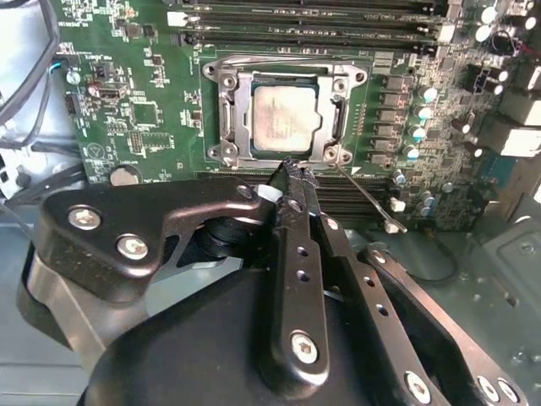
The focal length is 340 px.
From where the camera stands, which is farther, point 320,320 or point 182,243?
point 182,243

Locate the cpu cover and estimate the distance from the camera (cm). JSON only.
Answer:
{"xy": [232, 109], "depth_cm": 21.6}

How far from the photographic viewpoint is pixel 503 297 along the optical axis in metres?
0.200

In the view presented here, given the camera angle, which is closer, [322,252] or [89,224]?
[89,224]

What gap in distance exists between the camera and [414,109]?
0.220 metres

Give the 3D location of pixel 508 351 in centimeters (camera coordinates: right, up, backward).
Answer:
(13.2, -8.3, -18.3)

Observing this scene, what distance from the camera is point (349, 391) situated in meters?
0.065

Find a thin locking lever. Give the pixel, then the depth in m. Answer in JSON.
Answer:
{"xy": [374, 203], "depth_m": 0.251}

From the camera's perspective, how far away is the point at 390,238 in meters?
0.267

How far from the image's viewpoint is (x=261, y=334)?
2.66 inches

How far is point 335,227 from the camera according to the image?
0.409 feet

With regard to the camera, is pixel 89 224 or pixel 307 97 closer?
pixel 89 224

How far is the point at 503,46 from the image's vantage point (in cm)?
19.2

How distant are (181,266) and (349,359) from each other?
5.3 centimetres

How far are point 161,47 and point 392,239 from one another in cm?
21.5

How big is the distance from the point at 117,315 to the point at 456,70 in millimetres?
231

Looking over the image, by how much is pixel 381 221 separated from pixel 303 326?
0.211 meters

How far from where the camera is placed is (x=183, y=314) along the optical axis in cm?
6.5

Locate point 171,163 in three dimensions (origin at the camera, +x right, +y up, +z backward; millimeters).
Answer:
(-71, 27, -243)
